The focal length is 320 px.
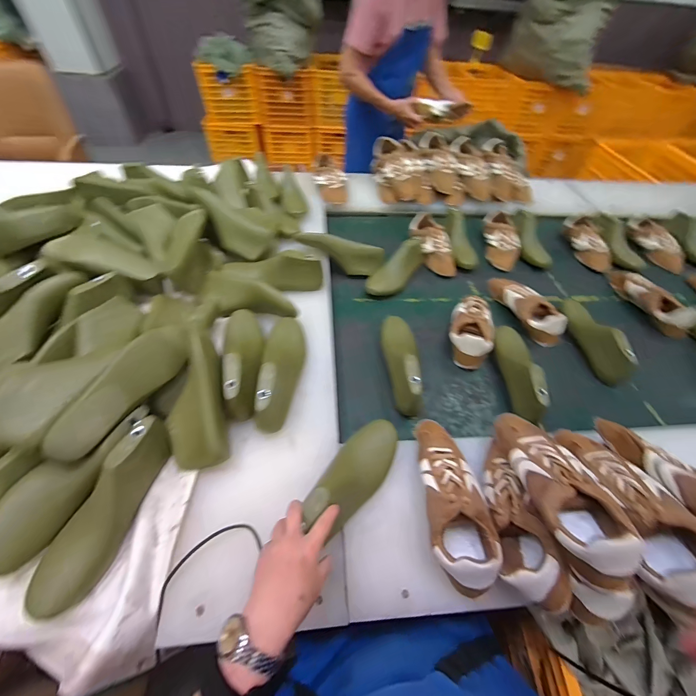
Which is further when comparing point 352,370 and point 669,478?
point 352,370

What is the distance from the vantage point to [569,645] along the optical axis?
495 millimetres

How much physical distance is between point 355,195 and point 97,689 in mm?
1249

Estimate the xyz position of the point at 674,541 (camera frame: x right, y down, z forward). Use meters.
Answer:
(0.434, 0.257, 0.422)

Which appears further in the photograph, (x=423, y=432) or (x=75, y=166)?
(x=75, y=166)

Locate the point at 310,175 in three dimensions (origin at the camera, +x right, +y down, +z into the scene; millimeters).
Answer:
(-131, -600, 1105)

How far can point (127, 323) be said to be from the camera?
0.629 metres

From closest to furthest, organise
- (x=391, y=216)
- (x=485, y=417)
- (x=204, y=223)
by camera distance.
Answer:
(x=485, y=417), (x=204, y=223), (x=391, y=216)

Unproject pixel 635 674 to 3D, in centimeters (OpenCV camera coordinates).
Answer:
(43.8, 49.7, 48.3)

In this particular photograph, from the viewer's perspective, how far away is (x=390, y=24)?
3.736ft

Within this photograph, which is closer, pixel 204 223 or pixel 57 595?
pixel 57 595

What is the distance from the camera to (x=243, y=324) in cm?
68.4

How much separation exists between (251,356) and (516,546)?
0.551m

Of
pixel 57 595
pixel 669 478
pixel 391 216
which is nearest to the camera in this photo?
pixel 57 595

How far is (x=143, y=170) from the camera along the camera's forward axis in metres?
1.024

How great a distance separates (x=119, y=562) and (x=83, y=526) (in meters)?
0.073

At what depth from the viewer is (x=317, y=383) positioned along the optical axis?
25.02 inches

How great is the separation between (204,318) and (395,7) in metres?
1.292

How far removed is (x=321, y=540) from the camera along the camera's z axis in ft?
1.255

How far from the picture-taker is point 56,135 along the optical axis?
5.275ft

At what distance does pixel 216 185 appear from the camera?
100.2 centimetres

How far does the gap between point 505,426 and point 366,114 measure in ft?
4.771

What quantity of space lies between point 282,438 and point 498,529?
14.39 inches
